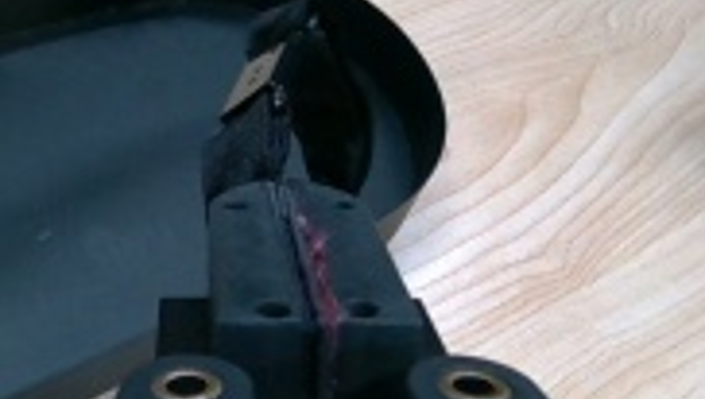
1. Give the depth of the surface at (602, 327) relative to the camera.
12.6 in
2. Give me the range from the camera to the surface at (102, 25).
13.2 in
3. From the camera, how far is the surface at (44, 199)?
10.6 in
4. What's the distance to the surface at (164, 137) from the camera position?
12.0 in
5. distance camera the surface at (637, 389)
12.0 in
